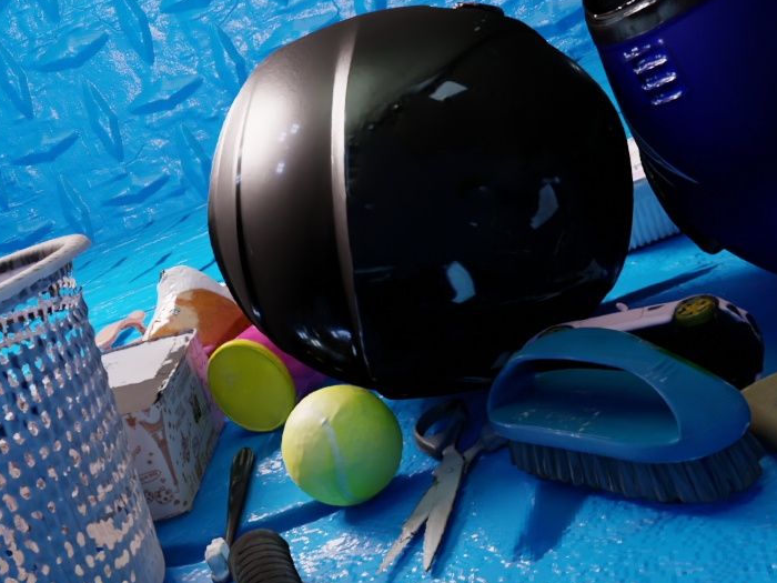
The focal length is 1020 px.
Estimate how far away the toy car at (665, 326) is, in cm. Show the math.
Opposite edges: (557, 325), (754, 381)
Actual size across the line of sight ≈ 10.4 cm
Apparent size = √((754 − 557)² + (381 − 325)²) = 205 px
Depth = focal length × actual size / apparent size = 1020 × 10.4 / 205 = 51.7 cm
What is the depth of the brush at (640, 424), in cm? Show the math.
Opposite edges: (487, 396), (760, 454)
Actual size across the line of sight ≈ 12.6 cm
Apparent size = √((760 − 487)² + (454 − 396)²) = 279 px
Depth = focal length × actual size / apparent size = 1020 × 12.6 / 279 = 46.1 cm
